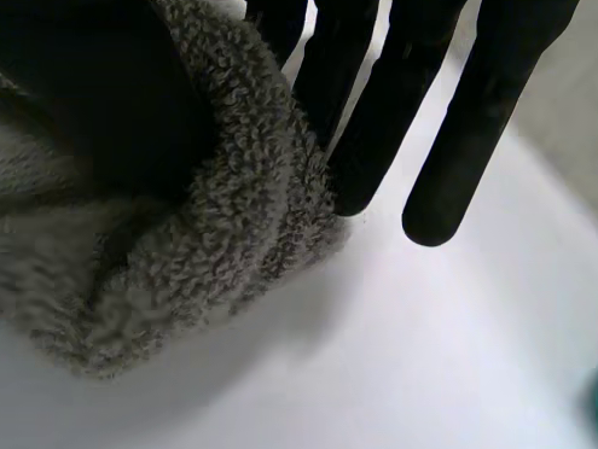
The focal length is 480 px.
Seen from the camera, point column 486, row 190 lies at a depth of 0.40 m.
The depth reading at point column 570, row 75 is 0.55 m.
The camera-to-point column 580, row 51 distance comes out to 0.54 m.
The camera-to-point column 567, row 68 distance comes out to 0.55 m.
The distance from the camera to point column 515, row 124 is 0.59 m.
